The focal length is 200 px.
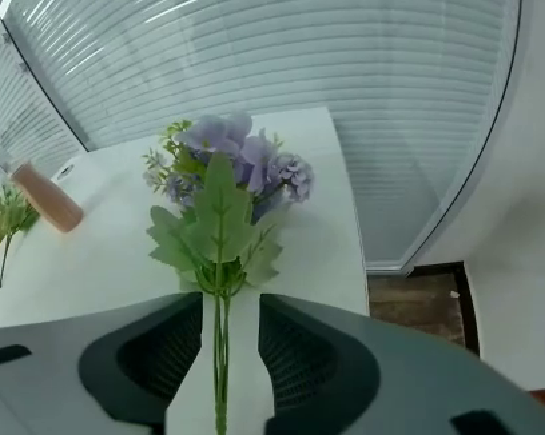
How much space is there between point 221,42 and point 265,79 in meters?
0.10

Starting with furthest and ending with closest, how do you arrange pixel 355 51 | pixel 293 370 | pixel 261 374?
pixel 355 51, pixel 261 374, pixel 293 370

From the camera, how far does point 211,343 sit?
0.469 ft

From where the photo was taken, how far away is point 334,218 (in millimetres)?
204

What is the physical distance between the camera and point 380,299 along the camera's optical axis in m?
0.95

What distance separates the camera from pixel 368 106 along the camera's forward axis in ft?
1.11

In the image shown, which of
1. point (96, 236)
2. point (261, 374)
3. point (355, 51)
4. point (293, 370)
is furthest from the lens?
point (355, 51)

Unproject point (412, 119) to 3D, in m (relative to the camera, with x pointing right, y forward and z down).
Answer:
(0.285, 0.348, -0.185)

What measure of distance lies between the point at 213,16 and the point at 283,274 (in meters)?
0.39

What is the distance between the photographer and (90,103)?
0.34 m

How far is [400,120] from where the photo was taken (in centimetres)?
35.4

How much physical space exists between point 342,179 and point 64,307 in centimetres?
37.9

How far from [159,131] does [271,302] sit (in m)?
0.48

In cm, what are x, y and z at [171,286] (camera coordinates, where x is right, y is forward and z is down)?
(-9.6, 17.7, 6.9)

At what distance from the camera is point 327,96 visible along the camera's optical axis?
1.094 ft

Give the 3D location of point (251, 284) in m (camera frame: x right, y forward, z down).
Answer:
(-0.017, 0.170, 0.058)

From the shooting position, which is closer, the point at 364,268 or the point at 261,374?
the point at 261,374

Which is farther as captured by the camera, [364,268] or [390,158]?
[390,158]

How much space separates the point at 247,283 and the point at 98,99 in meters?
0.56

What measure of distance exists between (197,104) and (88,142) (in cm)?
42.4

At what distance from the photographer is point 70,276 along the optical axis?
188 millimetres

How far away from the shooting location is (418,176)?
45.8 cm

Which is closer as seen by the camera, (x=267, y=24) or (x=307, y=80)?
(x=267, y=24)
